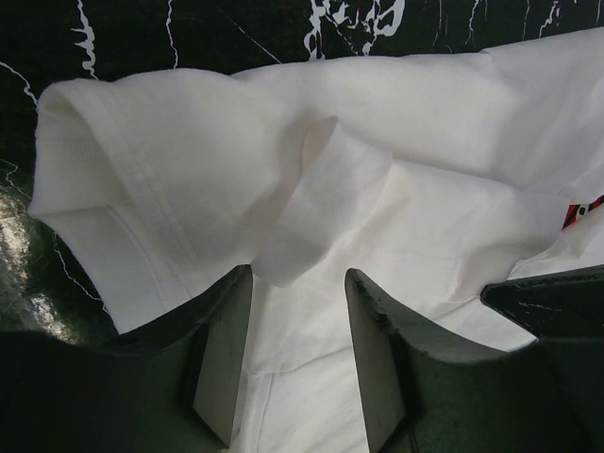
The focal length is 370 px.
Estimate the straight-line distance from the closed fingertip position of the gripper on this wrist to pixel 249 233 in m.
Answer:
0.027

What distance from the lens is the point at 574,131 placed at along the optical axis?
0.831 ft

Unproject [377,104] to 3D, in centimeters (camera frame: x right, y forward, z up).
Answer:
(3.3, 16.4, 5.6)

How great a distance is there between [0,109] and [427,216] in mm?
169

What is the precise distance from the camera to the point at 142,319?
0.480 ft

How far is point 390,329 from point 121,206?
101mm

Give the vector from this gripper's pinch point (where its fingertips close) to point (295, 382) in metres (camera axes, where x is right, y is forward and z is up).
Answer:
(-0.002, 0.033, -0.057)

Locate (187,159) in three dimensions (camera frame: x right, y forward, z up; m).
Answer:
(-0.038, 0.121, 0.023)

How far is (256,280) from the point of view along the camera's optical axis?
163 mm

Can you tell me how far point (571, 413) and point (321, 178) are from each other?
11.3 cm

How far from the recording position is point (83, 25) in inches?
4.43

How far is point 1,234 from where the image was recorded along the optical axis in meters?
0.118

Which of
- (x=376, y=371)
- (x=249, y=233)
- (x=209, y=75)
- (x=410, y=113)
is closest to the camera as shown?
(x=376, y=371)

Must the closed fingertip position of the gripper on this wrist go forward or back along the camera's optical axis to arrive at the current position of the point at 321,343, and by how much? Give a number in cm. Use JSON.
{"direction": "forward", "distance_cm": 3.8}

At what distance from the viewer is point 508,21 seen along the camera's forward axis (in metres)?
0.201

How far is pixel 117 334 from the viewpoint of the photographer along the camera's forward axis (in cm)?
14.6

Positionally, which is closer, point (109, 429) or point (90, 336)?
point (109, 429)

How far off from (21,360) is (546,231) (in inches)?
10.89

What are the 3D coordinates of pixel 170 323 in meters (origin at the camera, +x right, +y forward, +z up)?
(-0.031, 0.086, -0.022)

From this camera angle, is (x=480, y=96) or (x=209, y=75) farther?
(x=480, y=96)

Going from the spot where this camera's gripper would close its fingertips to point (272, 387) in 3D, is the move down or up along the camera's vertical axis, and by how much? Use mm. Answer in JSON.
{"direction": "down", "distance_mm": 55}

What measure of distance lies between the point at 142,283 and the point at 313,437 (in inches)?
5.19

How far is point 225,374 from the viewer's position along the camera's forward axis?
103 mm

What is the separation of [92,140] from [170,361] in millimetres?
84

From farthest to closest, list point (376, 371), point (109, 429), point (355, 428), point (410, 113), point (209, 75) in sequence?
point (355, 428)
point (410, 113)
point (209, 75)
point (376, 371)
point (109, 429)

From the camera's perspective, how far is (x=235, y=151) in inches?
5.27

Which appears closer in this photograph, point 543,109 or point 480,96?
point 480,96
